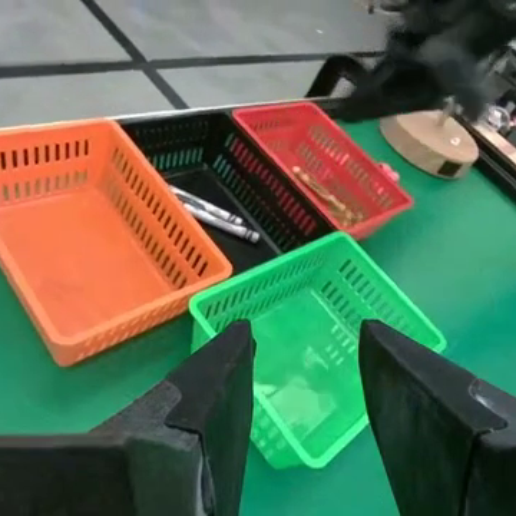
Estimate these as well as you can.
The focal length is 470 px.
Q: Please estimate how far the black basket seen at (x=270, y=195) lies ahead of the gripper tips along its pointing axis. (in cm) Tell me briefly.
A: Approximately 29.0 cm.
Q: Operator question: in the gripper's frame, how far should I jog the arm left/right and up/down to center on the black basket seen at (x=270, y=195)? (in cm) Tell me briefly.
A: The gripper should go 0.6 cm left and 2.6 cm down.
